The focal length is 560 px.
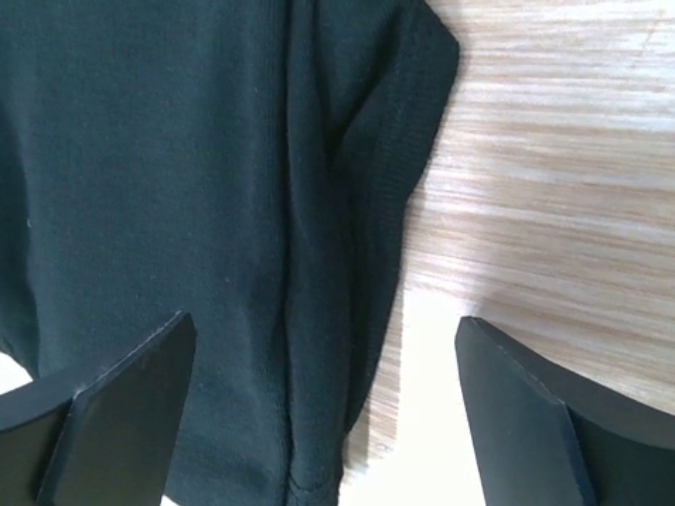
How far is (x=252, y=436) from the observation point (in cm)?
17.8

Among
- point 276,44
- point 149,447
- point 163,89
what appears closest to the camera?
point 149,447

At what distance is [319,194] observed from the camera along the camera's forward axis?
0.15m

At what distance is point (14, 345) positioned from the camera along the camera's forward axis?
24.8 cm

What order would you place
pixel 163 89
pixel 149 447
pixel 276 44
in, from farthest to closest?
pixel 163 89 → pixel 276 44 → pixel 149 447

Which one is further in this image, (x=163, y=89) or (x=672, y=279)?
(x=163, y=89)

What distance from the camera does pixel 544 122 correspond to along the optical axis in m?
0.13

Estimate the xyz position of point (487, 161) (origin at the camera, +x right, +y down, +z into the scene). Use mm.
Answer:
(37, -23, 138)

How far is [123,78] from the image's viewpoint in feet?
0.56

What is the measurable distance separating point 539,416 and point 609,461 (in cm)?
2.2

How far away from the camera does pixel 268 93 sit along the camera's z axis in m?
0.14

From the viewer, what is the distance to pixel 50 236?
0.20 metres

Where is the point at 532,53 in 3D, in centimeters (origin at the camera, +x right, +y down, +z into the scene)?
(4.4, -4.5, 12.6)

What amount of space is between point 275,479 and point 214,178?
97 millimetres

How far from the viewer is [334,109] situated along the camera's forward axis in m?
0.15

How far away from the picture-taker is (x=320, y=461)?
169 millimetres

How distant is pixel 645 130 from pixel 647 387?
0.06m

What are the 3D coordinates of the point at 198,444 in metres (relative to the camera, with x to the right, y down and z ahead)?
(-0.048, 0.066, 0.189)

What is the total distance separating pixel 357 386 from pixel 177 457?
0.237ft

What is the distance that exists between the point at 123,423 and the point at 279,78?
0.09 meters

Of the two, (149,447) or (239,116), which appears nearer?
(149,447)

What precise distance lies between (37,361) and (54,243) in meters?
0.07
